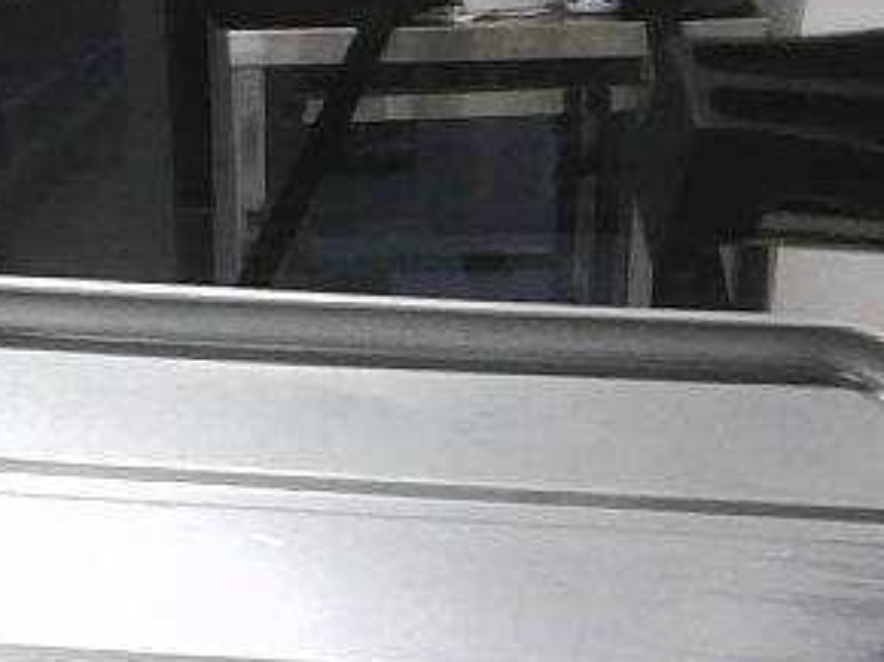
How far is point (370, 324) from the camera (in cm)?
28.4
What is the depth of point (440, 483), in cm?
25.4
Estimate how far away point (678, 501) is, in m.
0.253
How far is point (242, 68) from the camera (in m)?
1.762
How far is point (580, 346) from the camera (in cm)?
28.3
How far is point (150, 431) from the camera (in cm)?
26.3
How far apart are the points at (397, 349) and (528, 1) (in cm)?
168.1
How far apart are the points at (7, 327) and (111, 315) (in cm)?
2.0
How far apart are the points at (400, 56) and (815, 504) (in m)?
1.584
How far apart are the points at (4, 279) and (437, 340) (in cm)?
8.3
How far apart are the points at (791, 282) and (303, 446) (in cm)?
193.4
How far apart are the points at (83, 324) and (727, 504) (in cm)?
12.2
